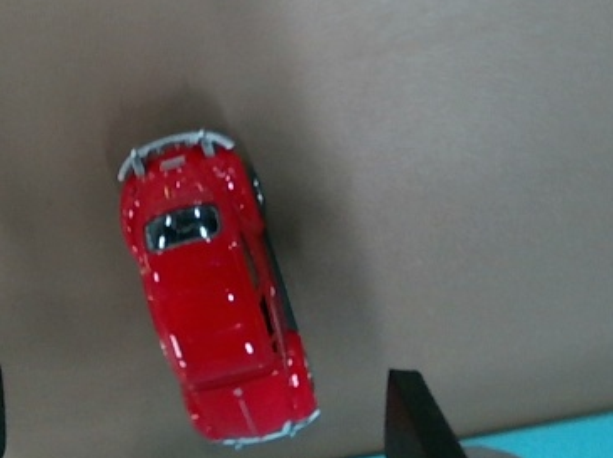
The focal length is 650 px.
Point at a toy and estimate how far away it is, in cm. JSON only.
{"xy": [193, 205], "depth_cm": 18.9}
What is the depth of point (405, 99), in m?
0.21
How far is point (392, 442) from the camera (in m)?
0.14
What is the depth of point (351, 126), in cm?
21.6
